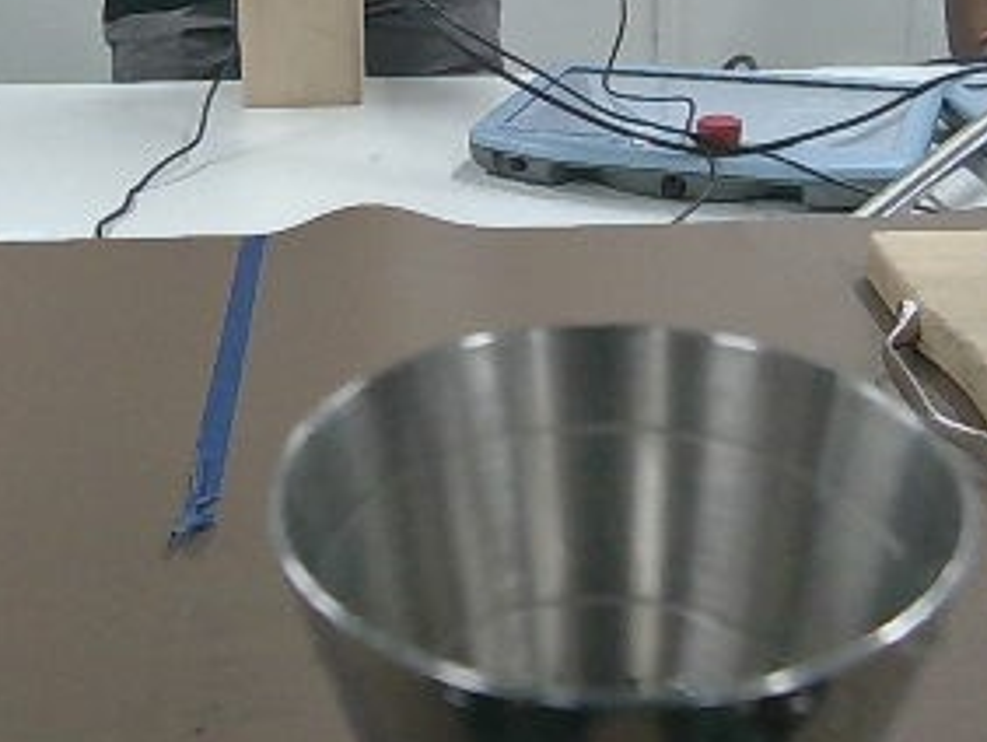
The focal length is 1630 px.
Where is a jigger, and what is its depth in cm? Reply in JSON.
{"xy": [628, 575], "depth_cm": 17.2}
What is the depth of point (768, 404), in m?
0.17
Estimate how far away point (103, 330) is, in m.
0.58
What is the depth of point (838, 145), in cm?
104.9
